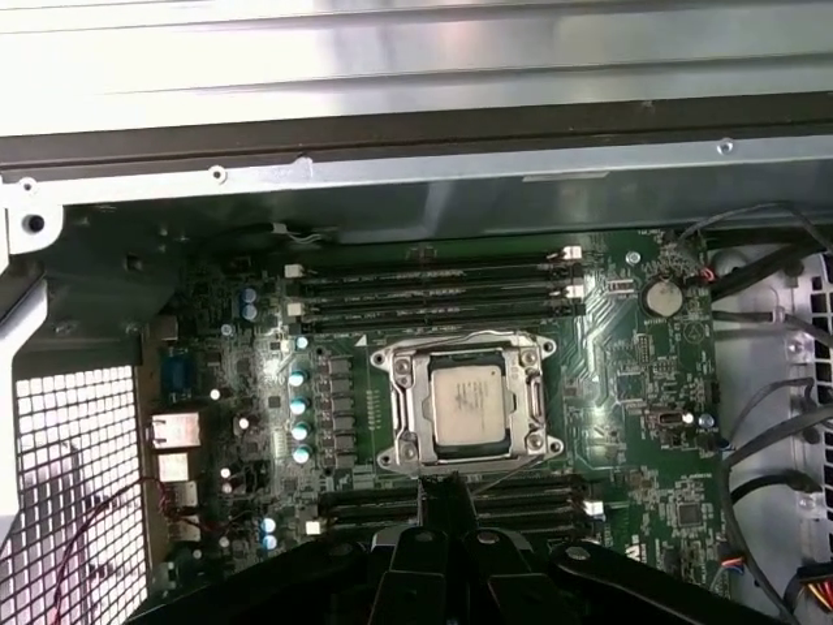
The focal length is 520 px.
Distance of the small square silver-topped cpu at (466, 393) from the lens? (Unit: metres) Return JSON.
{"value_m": 0.278}
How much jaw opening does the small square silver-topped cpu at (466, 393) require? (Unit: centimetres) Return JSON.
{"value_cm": 3.8}
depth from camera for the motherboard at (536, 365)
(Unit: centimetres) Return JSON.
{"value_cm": 28.3}
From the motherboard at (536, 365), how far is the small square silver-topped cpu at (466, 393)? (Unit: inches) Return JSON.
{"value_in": 1.7}
